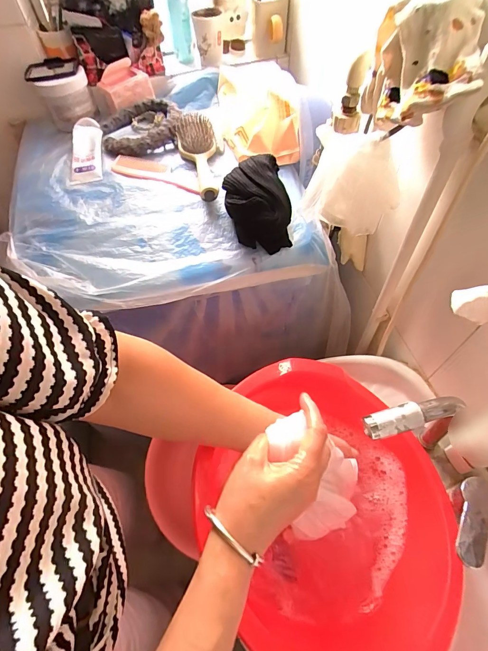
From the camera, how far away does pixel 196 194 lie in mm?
597

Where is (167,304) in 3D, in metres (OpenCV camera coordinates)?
(-0.122, -0.034, 0.550)

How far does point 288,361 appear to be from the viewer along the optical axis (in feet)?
1.675

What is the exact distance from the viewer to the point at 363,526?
499mm

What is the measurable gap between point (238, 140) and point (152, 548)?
1189 millimetres

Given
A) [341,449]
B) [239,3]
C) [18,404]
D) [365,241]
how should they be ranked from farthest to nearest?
1. [239,3]
2. [365,241]
3. [341,449]
4. [18,404]

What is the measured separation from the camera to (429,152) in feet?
1.678

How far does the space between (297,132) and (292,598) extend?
0.734 meters

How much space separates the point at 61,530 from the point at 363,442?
46.9 cm

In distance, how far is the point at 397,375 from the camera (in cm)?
59.5

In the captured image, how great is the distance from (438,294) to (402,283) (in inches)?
2.24

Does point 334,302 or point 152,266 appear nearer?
point 152,266

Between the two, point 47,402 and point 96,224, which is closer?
point 47,402

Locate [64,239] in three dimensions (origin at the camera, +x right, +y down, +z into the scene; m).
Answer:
(-0.298, -0.143, 0.569)

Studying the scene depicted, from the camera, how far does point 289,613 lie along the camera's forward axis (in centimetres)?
45.2

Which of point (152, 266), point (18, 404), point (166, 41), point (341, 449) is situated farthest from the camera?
point (166, 41)

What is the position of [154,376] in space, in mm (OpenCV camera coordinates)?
(-80, 46, 308)

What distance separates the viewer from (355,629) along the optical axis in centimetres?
43.2

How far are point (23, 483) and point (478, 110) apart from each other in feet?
1.580

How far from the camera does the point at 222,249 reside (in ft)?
1.845

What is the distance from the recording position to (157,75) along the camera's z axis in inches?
30.42

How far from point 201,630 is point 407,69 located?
1.694 ft

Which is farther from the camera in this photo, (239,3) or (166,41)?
(166,41)
